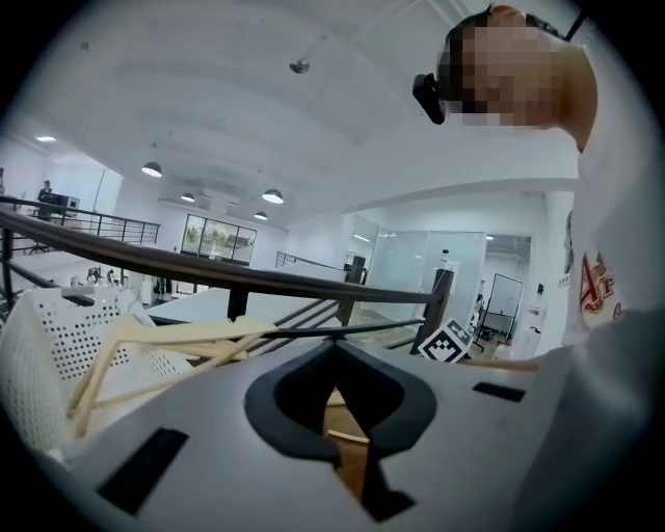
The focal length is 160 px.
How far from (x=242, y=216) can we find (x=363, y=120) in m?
5.341

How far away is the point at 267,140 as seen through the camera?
9.780 ft

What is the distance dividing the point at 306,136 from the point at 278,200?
1580 millimetres

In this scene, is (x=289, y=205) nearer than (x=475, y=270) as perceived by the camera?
No

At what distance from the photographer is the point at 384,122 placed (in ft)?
6.912

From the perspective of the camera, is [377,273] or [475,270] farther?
[377,273]

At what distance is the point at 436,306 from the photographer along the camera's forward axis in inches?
53.32

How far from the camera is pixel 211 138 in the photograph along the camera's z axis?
2.716 meters

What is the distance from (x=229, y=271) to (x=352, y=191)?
2.912 m

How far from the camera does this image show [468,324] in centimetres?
234.9

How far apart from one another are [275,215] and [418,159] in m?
5.498

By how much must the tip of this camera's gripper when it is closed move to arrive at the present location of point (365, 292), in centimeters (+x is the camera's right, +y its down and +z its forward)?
(14.3, 7.2, 61.7)

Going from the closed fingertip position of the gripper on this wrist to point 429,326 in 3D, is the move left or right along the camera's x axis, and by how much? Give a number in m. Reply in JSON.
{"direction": "right", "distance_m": 0.946}

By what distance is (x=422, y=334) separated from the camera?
1351mm

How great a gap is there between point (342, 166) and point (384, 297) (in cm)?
354.9

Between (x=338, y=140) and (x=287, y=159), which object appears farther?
(x=287, y=159)

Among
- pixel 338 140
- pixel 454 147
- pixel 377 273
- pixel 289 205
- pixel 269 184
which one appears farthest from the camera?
pixel 289 205

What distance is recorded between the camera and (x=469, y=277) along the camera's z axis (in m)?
2.511

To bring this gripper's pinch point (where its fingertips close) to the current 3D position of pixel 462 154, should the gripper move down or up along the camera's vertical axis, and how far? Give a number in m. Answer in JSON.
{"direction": "up", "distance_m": 1.250}

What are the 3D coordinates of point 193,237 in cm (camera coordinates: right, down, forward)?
(-574.5, -117.8, 521.6)

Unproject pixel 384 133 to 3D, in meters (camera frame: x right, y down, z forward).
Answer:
(0.922, -2.365, 2.252)

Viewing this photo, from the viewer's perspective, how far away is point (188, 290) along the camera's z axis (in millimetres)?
5741

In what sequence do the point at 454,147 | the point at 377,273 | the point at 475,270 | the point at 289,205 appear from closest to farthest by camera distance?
the point at 454,147, the point at 475,270, the point at 377,273, the point at 289,205

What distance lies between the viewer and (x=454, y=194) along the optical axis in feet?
4.727

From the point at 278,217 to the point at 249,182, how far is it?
1740 millimetres

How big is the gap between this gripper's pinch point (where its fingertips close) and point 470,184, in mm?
1915

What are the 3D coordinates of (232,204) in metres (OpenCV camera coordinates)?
(-3.849, -2.362, 5.204)
